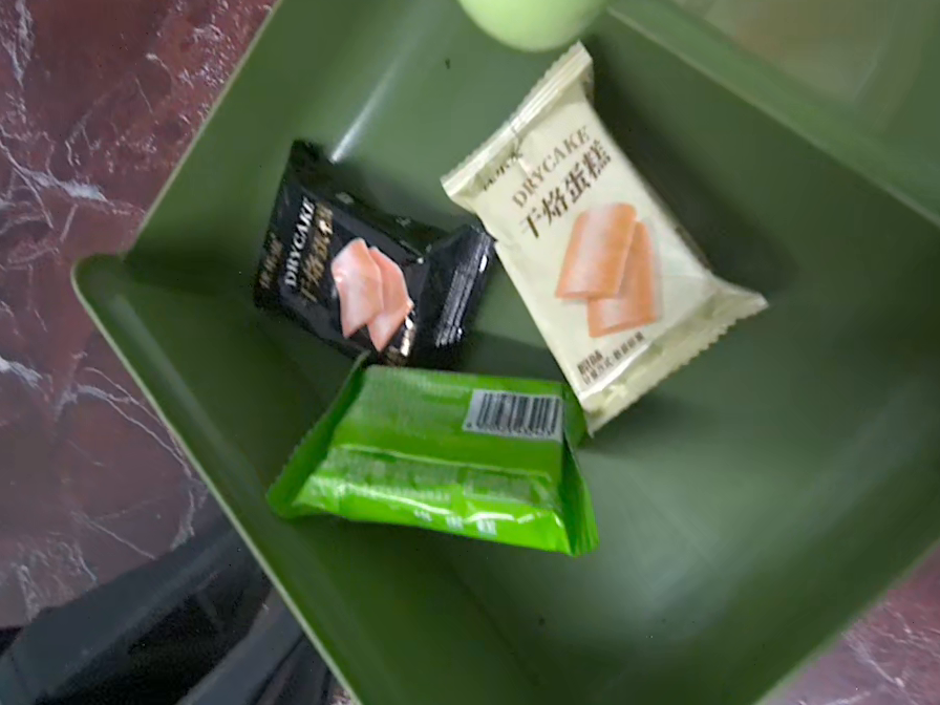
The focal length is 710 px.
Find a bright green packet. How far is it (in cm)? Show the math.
Position in the image: (445, 452)
Edges: (307, 434), (578, 470)
Apparent size = √((578 - 307)² + (470 - 434)²) = 273 px
Actual size ≈ 7.0 cm
Distance = focal length × actual size / apparent size = 710 × 7.0 / 273 = 18.2 cm
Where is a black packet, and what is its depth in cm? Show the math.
Position in the image: (319, 220)
Edges: (268, 219), (472, 317)
Apparent size = √((472 - 268)² + (317 - 219)²) = 226 px
Actual size ≈ 7.5 cm
Distance = focal length × actual size / apparent size = 710 × 7.5 / 226 = 23.6 cm
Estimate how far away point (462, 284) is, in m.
0.215
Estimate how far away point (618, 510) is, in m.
0.209
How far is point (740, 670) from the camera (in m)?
0.164
